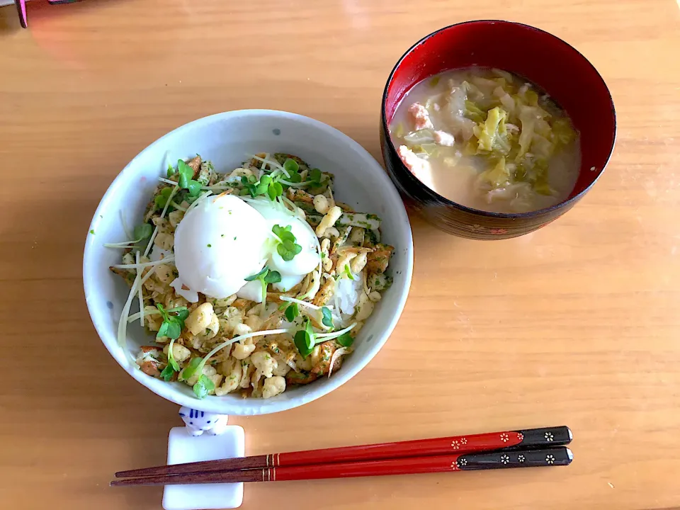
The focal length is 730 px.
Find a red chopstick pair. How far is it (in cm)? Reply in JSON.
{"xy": [373, 458], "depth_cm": 34.3}
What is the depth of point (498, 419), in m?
0.355
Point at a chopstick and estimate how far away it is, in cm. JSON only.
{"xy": [370, 467], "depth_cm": 34.1}
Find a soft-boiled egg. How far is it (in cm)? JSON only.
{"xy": [237, 248], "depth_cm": 32.7}
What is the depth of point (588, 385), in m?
0.361
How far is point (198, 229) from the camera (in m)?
0.329
